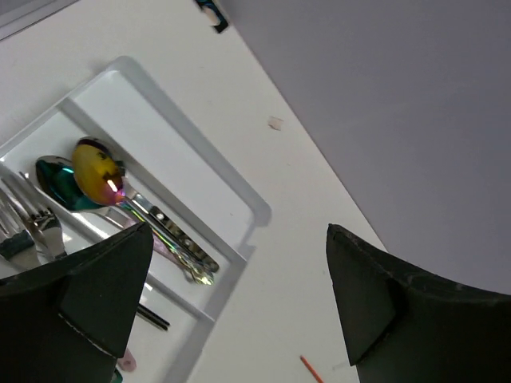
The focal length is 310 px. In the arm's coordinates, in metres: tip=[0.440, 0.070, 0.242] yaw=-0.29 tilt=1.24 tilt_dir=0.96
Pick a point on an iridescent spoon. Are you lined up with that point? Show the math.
Iridescent spoon: at (98, 169)
Where the gripper would land if lowered straight down: (95, 247)
Error right in the picture ~ -0.016 m
Error up in the picture ~ 0.069 m
Picture right, in the arm's axes = (cos(yaw), sin(yaw)) = (cos(-0.29), sin(-0.29)) = (0.958, -0.286)
Picture up, in the arm's axes = (-sin(yaw), cos(yaw)) = (0.286, 0.958)
Move = error right * picture right + error up * picture up = -0.016 * (0.958, -0.286) + 0.069 * (0.286, 0.958) = (0.004, 0.071) m
Goal = tip + move = (0.440, 0.070) + (0.004, 0.071) = (0.444, 0.141) m
Length of the move = sqrt(0.004**2 + 0.071**2) = 0.071 m
Lined up (within 0.02 m)? 0.071 >= 0.02, so no
